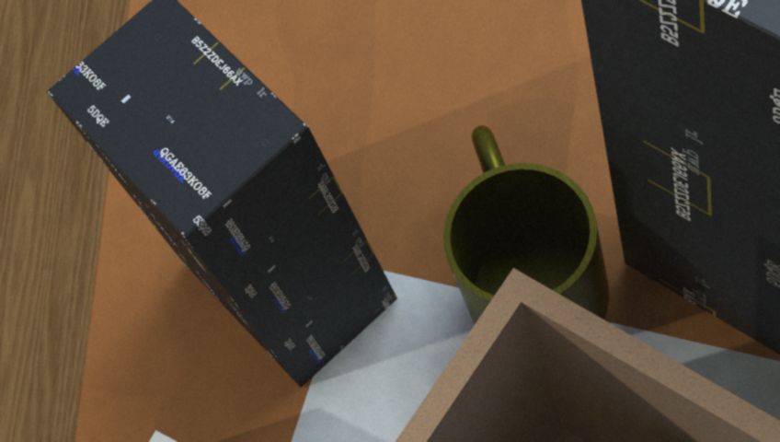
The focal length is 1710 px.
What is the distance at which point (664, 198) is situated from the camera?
70.1 centimetres

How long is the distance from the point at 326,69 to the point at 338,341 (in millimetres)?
153

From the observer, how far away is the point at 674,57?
579 mm

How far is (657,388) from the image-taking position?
24.35 inches

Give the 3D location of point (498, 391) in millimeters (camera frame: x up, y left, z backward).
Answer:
(-66, -42, -664)

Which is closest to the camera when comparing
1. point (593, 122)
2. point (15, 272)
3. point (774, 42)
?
point (774, 42)

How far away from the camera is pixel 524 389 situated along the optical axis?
27.35 inches

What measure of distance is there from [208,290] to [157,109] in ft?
0.635

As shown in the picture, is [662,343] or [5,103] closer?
[662,343]

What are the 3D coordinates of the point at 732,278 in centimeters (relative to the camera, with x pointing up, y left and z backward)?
(-2.5, -14.6, -73.2)

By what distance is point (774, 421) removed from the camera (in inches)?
23.49

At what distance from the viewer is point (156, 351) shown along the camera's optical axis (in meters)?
0.839

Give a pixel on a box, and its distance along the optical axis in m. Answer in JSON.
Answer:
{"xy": [229, 184], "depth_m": 0.650}

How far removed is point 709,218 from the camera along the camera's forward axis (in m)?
0.688

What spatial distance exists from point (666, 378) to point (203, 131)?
200mm

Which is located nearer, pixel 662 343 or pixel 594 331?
pixel 594 331

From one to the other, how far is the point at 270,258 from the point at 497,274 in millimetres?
150

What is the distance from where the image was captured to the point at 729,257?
28.01 inches
